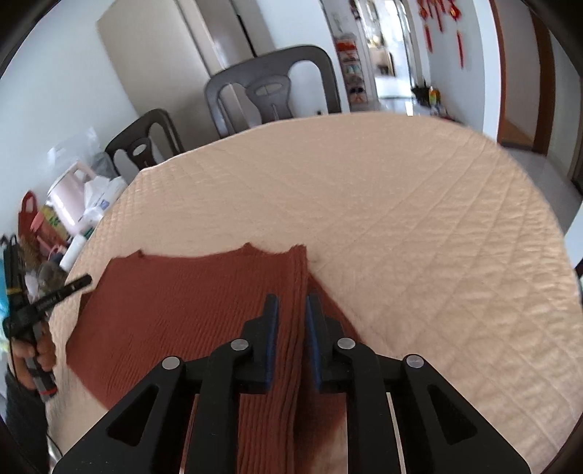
Q: What's the depth of the spot at <149, 265> in this frame?
A: 24.7 cm
Q: Would you say the spot at <395, 185> is behind the spot at <249, 88>, depth-wise, from the camera's view? Reply YES or NO.
A: NO
Q: Along the viewing direction, how far away is the spot at <470, 155>?
A: 21.8 cm
Q: Which one is farther, camera-wise: the spot at <455, 156> or the spot at <340, 75>?
A: the spot at <340, 75>
Q: depth of the spot at <311, 412>
A: 10.8 cm
Q: Compute the norm of the vector from the spot at <149, 265> to the spot at <395, 185>.
A: 30.9 cm
